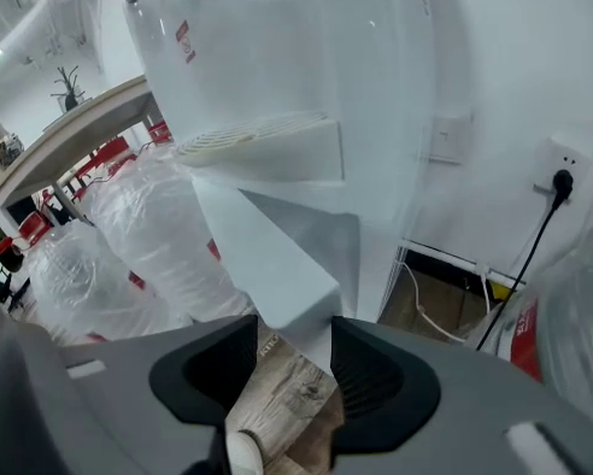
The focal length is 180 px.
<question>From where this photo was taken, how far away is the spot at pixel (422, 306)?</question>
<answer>approx. 39.2 centimeters</answer>
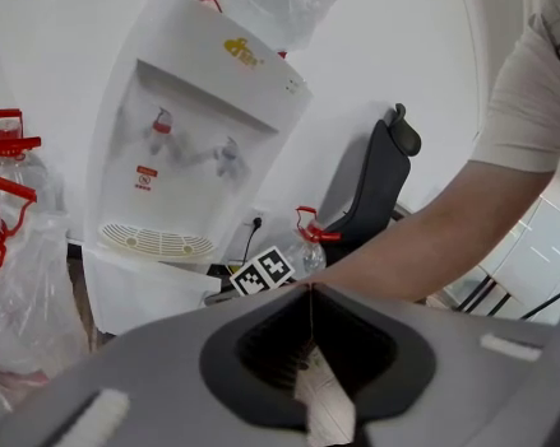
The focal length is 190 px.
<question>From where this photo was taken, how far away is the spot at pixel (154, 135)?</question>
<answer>approx. 24.5 centimeters</answer>
